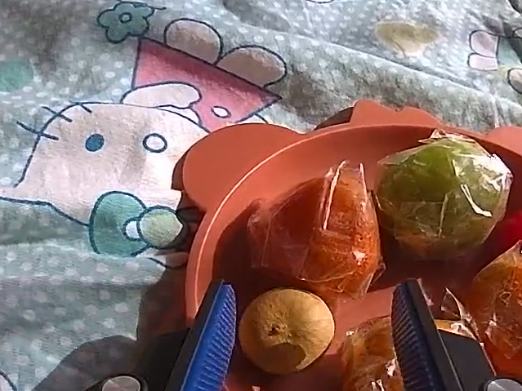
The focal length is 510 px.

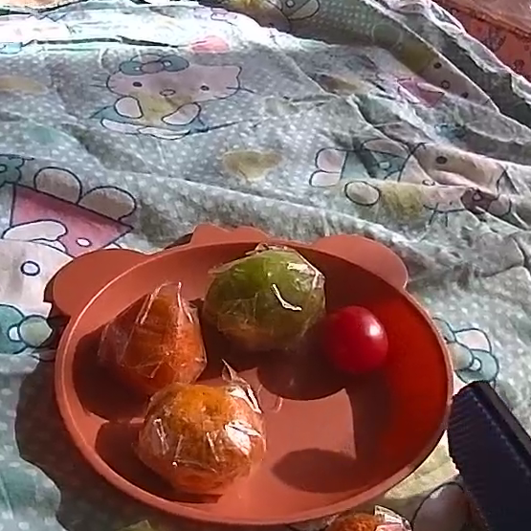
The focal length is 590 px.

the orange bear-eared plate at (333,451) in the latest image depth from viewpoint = 21.8 centimeters.
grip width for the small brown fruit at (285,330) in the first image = 2.7 centimeters.
